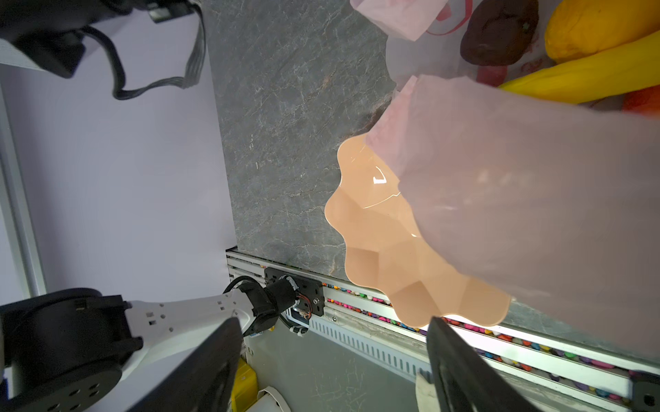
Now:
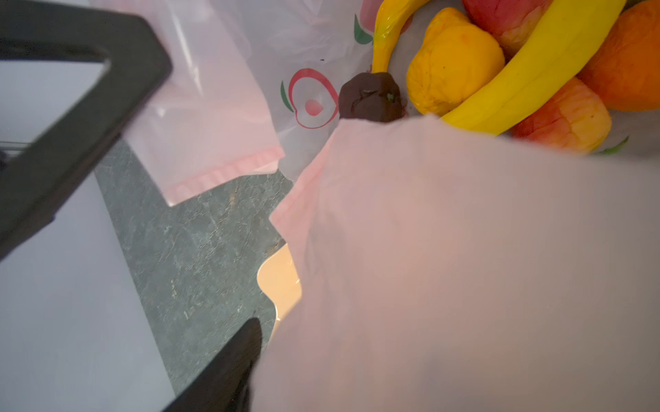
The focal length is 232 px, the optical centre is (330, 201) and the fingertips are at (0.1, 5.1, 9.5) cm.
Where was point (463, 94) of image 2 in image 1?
[600, 46]
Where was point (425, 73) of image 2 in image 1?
[577, 12]
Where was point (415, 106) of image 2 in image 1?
[544, 45]
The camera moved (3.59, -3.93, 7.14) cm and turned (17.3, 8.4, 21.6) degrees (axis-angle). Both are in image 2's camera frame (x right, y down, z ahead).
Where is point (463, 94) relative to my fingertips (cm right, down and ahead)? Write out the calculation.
In image 1: (600, 46)
Lens distortion: small, but non-square pixels can throw off triangulation
Depth by eye ~ 16.0 cm
Right of the camera ~ 9.2 cm
Down from the camera ~ -6.9 cm
Offset = (right, down, depth) - fingertips = (9.2, -6.9, 16.0) - (0.1, 5.1, 9.5) = (9.1, -12.0, 6.5) cm
Between the fingers? no
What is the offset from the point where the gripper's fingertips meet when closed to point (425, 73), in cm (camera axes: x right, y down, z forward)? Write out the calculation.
In image 1: (577, 12)
Lens distortion: small
With the camera's turn undone = (577, 12) rotated by (-17.3, -8.4, -21.6) degrees = (429, 71)
Disparity in x = 429 - 425 = 4 px, too small to triangulate
Depth by eye ~ 16.9 cm
Right of the camera ~ 6.9 cm
Down from the camera ~ -8.7 cm
Offset = (right, down, depth) - fingertips = (6.9, -8.7, 16.9) - (0.1, 5.1, 9.5) = (6.8, -13.8, 7.4) cm
Between the fingers? no
